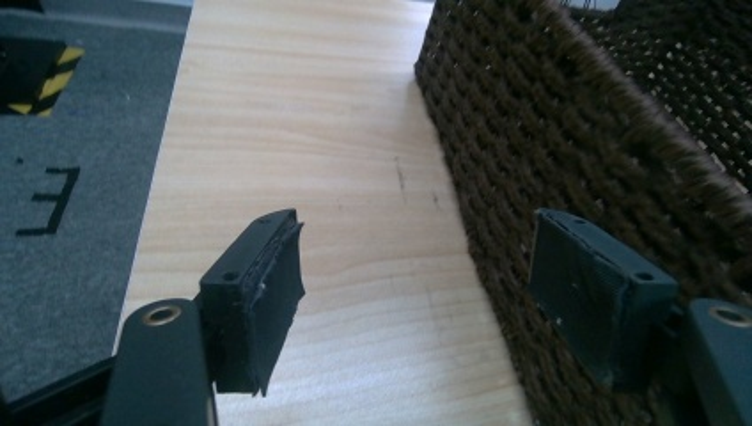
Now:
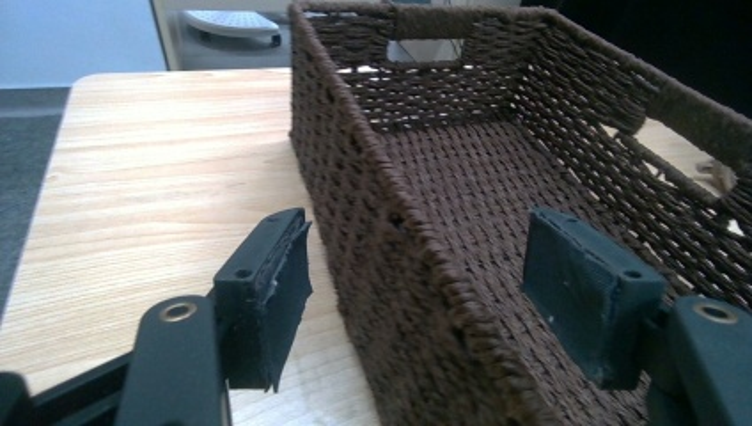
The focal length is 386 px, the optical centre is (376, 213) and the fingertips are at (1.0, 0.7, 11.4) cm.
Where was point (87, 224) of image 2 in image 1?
[219, 120]
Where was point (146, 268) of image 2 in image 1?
[277, 174]
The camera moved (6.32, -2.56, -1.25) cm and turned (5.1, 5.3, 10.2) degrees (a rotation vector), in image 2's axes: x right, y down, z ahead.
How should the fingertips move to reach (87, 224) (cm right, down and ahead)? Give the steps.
Match in image 1: (219, 120)
Lens distortion: small
Corrected for the turn = (219, 120) rotated by (-5.1, -5.3, -10.2) degrees = (167, 185)
Shift in x = 167 - 87 = 80 px
Pixels from centre = 167 - 376 = -209 px
Depth = (focal length × move right - pixels from centre × move ahead) / shift = (386 × 6.32 - (-209) × (-1.25)) / 80 = (2439.52 - 261.25) / 80 = 2178.27 / 80 = 27.2 cm
Right of the camera ≈ -20.6 cm
Down from the camera ≈ 0.8 cm
Offset = (right, down, depth) - fingertips = (-20.6, 0.8, 27.2) - (1.0, 0.7, 11.4) = (-21.6, 0.1, 15.8) cm
Between the fingers? no
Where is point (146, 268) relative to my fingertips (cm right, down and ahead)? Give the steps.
Match in image 1: (277, 174)
Lens distortion: small
Corrected for the turn = (277, 174) rotated by (-5.1, -5.3, -10.2) degrees = (236, 230)
Shift in x = 236 - 146 = 90 px
Pixels from centre = 236 - 376 = -140 px
Depth = (focal length × move right - pixels from centre × move ahead) / shift = (386 × 6.32 - (-140) × (-1.25)) / 90 = (2439.52 - 175) / 90 = 2264.52 / 90 = 25.2 cm
Right of the camera ≈ -15.2 cm
Down from the camera ≈ 3.7 cm
Offset = (right, down, depth) - fingertips = (-15.2, 3.7, 25.2) - (1.0, 0.7, 11.4) = (-16.2, 3.0, 13.8) cm
Between the fingers? no
